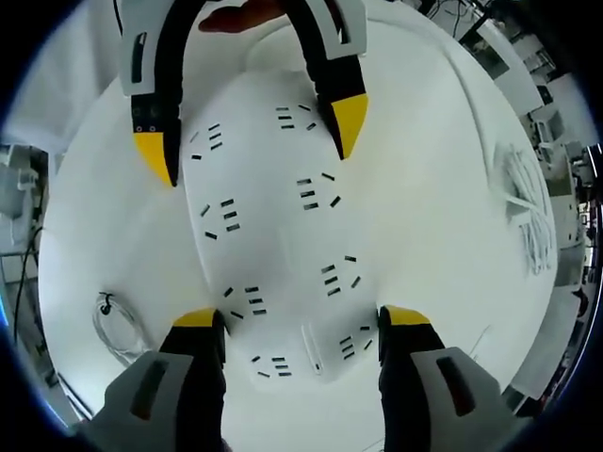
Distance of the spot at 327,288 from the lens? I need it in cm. 9.9
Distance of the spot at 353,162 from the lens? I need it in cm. 12.8
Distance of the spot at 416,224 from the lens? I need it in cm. 13.2
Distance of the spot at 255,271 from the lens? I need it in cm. 9.7
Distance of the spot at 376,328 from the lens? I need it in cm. 10.2
